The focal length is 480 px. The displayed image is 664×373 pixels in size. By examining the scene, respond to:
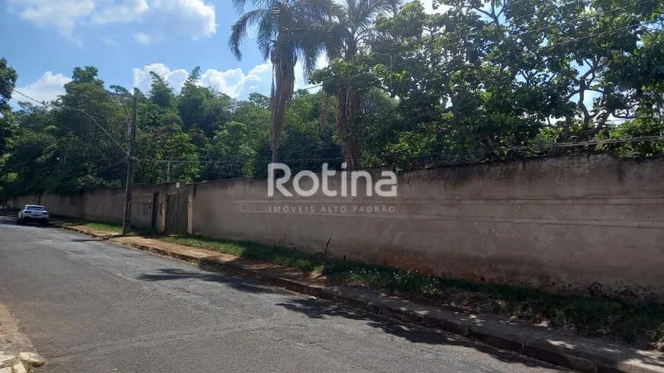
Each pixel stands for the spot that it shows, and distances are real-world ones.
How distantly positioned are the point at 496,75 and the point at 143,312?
9.16 metres

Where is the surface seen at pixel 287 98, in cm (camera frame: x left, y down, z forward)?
(150, -298, 1600)

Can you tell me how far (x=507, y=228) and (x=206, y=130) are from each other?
39468 mm

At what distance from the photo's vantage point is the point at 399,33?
42.8ft

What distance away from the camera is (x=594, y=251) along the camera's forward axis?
296 inches

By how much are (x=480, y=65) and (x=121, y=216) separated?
23.1 meters

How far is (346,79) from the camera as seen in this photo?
12914 millimetres

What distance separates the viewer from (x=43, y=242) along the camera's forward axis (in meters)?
16.7

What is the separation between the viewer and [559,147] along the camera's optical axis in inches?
391

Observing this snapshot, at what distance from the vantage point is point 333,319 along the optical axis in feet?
23.6

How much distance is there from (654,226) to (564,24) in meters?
5.05

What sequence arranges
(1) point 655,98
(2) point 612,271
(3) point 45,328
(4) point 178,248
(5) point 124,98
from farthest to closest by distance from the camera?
1. (5) point 124,98
2. (4) point 178,248
3. (1) point 655,98
4. (2) point 612,271
5. (3) point 45,328

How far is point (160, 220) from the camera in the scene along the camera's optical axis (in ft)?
71.8

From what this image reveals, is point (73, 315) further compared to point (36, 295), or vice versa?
point (36, 295)

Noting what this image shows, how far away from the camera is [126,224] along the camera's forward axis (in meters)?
21.5

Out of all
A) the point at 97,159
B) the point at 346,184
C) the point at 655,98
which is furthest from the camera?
the point at 97,159

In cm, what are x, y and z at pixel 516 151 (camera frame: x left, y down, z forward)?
(-414, -79, 1069)

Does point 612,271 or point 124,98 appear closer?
point 612,271

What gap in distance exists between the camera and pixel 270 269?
11867 mm

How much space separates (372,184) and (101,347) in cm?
748

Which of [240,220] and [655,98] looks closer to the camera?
[655,98]

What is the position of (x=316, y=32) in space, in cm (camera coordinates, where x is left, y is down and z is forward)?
(50, -493, 1520)

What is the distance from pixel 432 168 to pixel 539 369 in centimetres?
544
